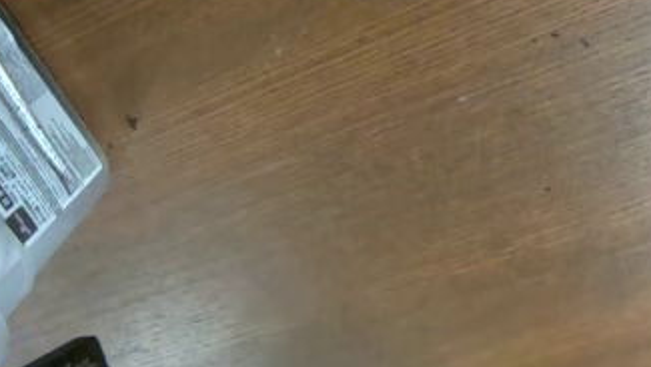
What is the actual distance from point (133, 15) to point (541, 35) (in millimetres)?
150

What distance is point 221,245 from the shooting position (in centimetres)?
29.4

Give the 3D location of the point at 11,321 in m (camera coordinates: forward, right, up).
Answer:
(0.339, -0.148, -0.065)

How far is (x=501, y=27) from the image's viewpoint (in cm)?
22.4

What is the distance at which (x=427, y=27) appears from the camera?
22.9 centimetres

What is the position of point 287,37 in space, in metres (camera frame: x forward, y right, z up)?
(0.240, -0.013, 0.054)

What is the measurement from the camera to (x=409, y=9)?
0.227 metres

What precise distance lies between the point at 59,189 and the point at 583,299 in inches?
8.43

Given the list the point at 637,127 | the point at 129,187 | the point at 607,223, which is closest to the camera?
the point at 637,127

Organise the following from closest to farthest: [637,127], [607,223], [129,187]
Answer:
1. [637,127]
2. [607,223]
3. [129,187]

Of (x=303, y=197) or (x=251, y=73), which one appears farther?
(x=303, y=197)

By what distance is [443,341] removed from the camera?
300 millimetres

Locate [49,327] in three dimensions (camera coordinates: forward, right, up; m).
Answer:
(0.336, -0.130, -0.068)

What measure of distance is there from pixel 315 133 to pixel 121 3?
0.085 meters

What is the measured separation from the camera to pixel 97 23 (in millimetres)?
251

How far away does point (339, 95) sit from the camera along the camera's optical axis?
248mm

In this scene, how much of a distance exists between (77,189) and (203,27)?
7.6 cm

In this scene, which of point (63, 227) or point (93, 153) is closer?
point (63, 227)

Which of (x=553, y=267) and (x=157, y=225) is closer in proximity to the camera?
(x=553, y=267)

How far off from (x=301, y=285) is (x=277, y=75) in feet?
0.326

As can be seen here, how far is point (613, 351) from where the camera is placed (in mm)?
287

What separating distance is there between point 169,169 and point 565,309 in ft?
0.591

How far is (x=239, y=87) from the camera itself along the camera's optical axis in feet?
0.833
